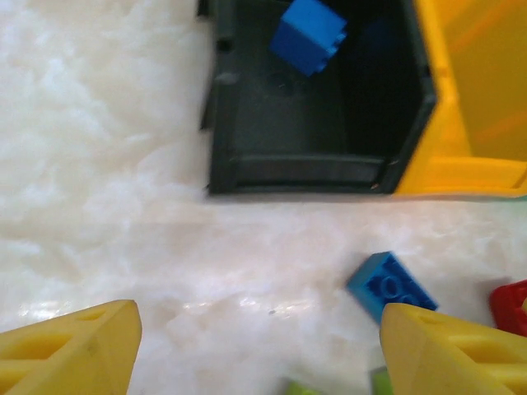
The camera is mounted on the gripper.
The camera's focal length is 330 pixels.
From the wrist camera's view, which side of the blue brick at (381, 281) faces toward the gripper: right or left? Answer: left
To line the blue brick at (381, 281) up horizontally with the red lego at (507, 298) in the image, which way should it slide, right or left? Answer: right
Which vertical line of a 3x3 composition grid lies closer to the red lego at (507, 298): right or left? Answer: right
